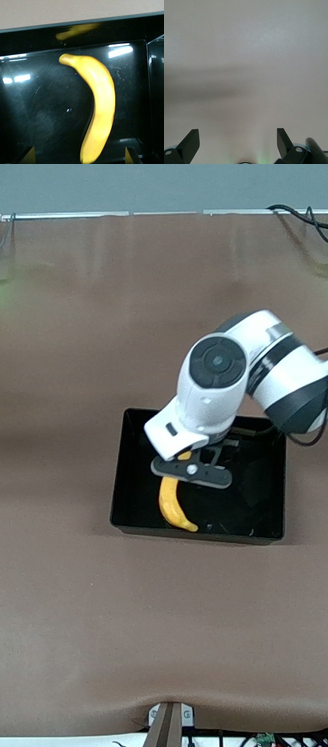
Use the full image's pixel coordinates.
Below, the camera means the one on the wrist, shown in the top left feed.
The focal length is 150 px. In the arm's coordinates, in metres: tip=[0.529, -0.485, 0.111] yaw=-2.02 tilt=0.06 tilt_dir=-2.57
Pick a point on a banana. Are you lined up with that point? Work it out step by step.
Banana: pixel (100, 103)
Going straight down, the gripper lands at: (80, 123)
Error right in the picture: about 0.032 m
Error up in the picture: about 0.042 m
Picture right, in the arm's axes = (cos(yaw), sin(yaw)) = (cos(-2.02), sin(-2.02)) = (-0.434, -0.901)
Picture up, in the arm's axes = (-sin(yaw), cos(yaw)) = (0.901, -0.434)
Move = error right * picture right + error up * picture up = 0.032 * (-0.434, -0.901) + 0.042 * (0.901, -0.434) = (0.024, -0.047) m
New position = tip + move = (0.529, -0.485) + (0.024, -0.047) = (0.553, -0.532) m
Length of the move = sqrt(0.024^2 + (-0.047)^2) = 0.053 m
Lined up (within 0.02 m)? 0.053 >= 0.02, so no
